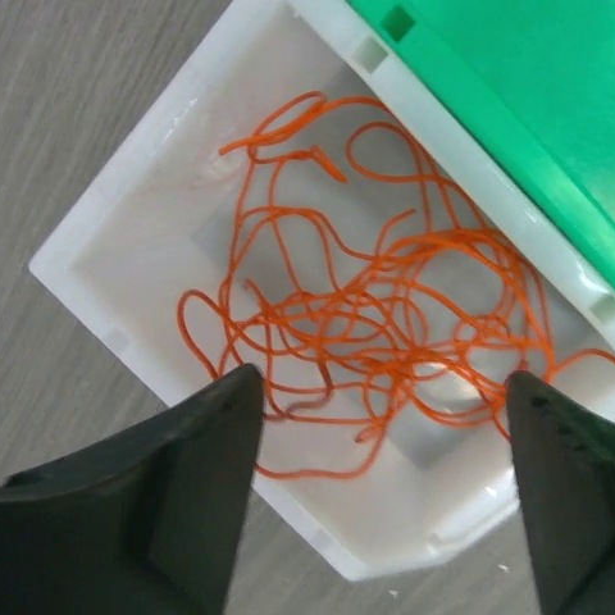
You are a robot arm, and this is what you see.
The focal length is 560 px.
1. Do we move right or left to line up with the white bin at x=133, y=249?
left
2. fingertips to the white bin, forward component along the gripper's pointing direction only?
1.9 in
